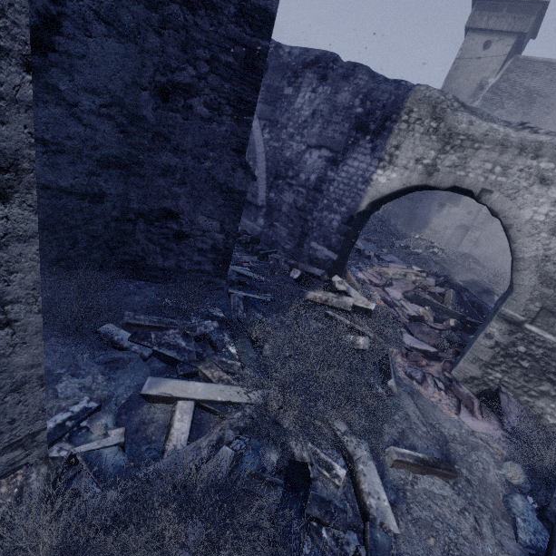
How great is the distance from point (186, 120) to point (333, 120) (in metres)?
3.24

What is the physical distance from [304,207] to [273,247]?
132 cm

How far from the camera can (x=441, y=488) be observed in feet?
10.4

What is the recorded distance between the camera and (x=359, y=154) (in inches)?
224

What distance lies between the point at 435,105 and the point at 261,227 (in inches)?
171

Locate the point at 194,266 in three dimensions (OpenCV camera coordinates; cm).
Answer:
(-145, -21, 502)

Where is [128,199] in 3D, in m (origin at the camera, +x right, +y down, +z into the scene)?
(-2.21, -1.17, 4.24)

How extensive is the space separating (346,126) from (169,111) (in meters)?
3.47

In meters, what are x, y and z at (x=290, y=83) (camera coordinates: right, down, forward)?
(0.27, -4.28, 6.37)

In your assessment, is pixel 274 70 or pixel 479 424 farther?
pixel 274 70

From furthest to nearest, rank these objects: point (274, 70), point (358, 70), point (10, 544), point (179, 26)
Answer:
point (274, 70), point (358, 70), point (179, 26), point (10, 544)

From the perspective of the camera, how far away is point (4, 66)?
108 centimetres

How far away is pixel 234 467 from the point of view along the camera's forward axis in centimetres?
260

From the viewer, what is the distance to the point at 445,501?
307 centimetres

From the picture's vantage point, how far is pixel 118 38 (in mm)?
3244

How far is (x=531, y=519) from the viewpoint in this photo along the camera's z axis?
10.5 ft

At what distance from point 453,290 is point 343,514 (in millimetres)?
7097

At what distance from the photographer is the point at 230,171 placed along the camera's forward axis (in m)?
4.42

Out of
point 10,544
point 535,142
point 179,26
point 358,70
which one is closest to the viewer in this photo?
point 10,544

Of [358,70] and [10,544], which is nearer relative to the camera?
[10,544]

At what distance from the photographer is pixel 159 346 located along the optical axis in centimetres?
348

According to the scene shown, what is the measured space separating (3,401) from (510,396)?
610 centimetres

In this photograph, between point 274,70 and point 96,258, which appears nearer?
point 96,258
